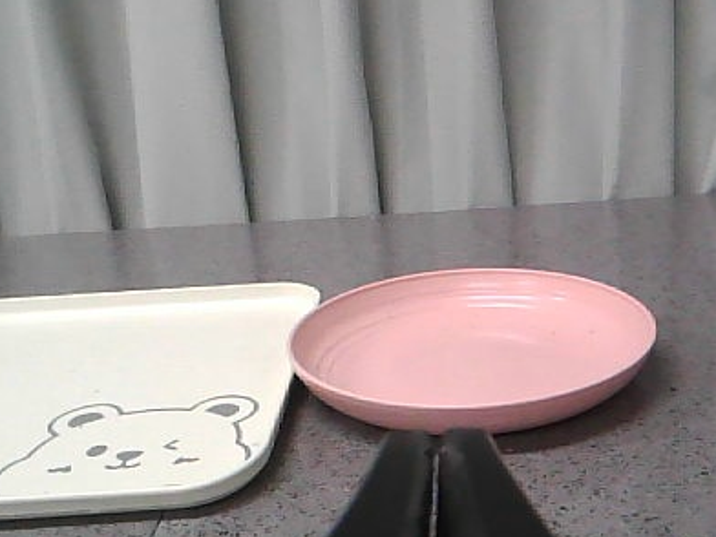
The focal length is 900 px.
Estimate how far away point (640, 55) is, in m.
0.828
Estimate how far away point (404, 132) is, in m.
0.865
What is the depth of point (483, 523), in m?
0.091
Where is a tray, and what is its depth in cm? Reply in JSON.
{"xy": [70, 404], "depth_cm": 47.9}
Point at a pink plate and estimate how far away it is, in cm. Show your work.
Position in the image: (494, 349)
Opposite edges: (291, 350), (647, 350)
Size in pixels = 647 − 291 = 356 px
Physical size ≈ 18.5 cm
Distance from the camera = focal length × physical size ÷ size in pixels = 900 × 18.5 ÷ 356 = 46.8 cm
